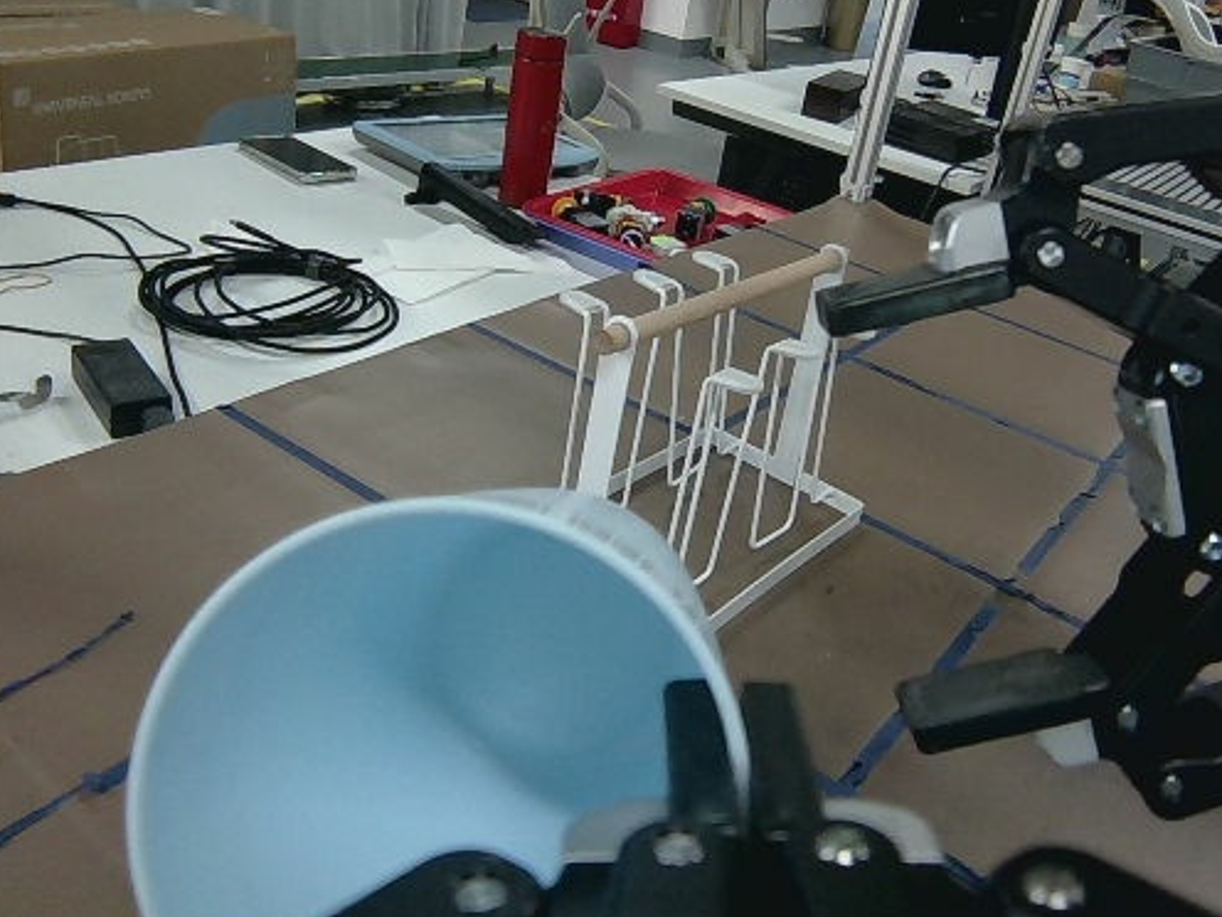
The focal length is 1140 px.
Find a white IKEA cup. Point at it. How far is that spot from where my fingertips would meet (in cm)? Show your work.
Where the fingertips would meet: pixel (747, 751), depth ≈ 16.0 cm
White IKEA cup: pixel (432, 676), depth ≈ 20.4 cm
Ahead = object depth - fingertip depth = 20.4 - 16.0 = 4.4 cm
Right of the fingertips ≈ -5.3 cm
Down from the fingertips ≈ 0.3 cm
Straight-line distance = √(ahead² + right² + down²) = √(4.4² + (-5.3)² + 0.3²) = 6.9 cm
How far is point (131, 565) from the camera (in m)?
0.61
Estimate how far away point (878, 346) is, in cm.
106.2
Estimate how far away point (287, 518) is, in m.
0.67
